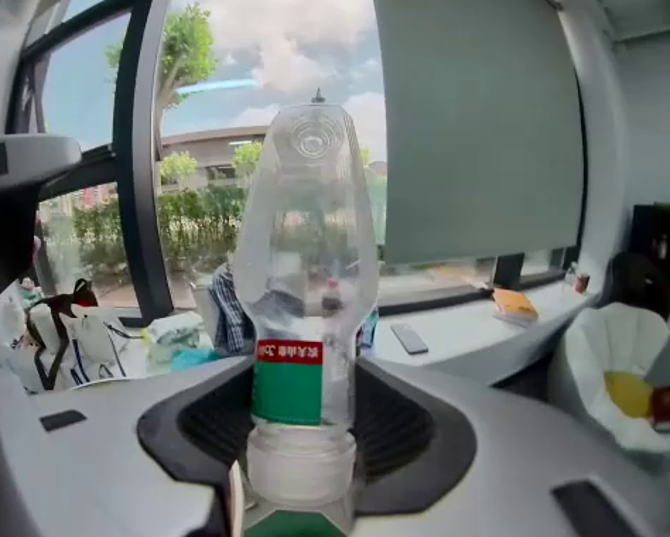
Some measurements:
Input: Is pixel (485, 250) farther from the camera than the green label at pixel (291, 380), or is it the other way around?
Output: pixel (485, 250)
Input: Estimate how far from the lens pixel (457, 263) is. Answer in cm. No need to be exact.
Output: roughly 102 centimeters
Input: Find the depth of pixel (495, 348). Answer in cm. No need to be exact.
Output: roughly 69 centimeters
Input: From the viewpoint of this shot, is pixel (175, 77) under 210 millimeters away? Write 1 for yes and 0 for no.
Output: 0
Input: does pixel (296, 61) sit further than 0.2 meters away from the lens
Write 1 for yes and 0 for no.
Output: 1
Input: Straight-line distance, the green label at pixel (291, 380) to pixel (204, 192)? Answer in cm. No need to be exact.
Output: roughly 78 centimeters
